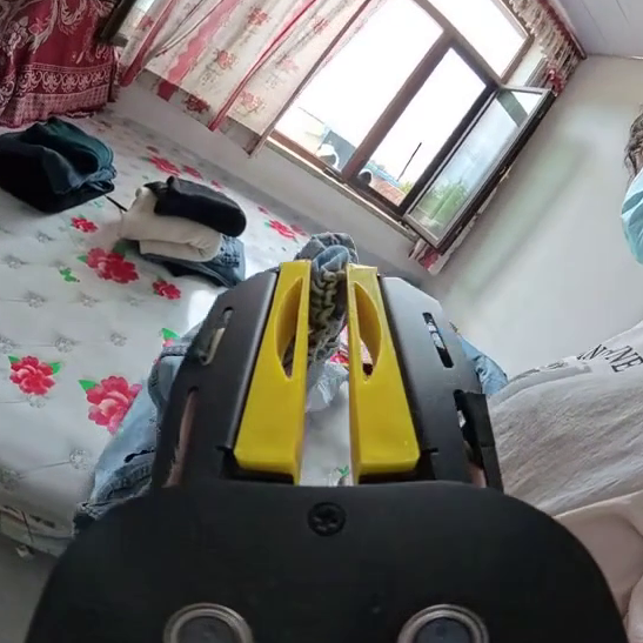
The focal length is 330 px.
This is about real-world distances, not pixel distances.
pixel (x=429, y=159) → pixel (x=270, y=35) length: 4.9 ft
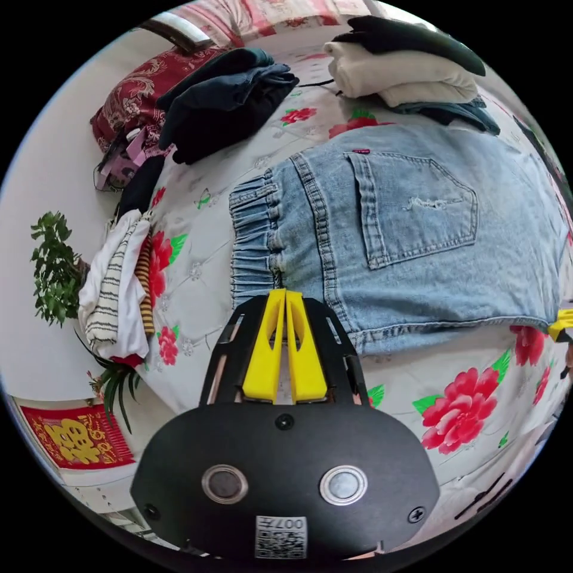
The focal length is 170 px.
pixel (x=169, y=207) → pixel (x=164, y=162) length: 1.2 ft
